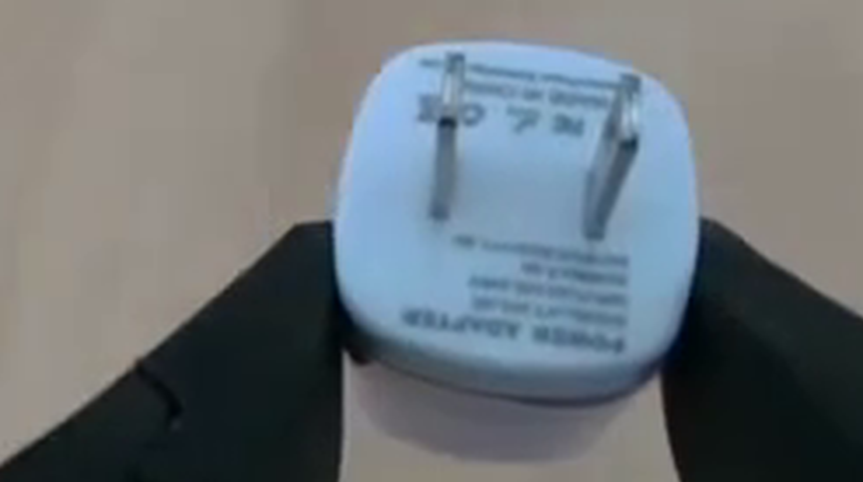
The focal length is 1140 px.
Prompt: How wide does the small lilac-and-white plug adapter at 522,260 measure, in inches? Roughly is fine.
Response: Roughly 1 in.

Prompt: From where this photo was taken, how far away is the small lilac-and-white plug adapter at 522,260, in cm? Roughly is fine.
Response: Roughly 9 cm.

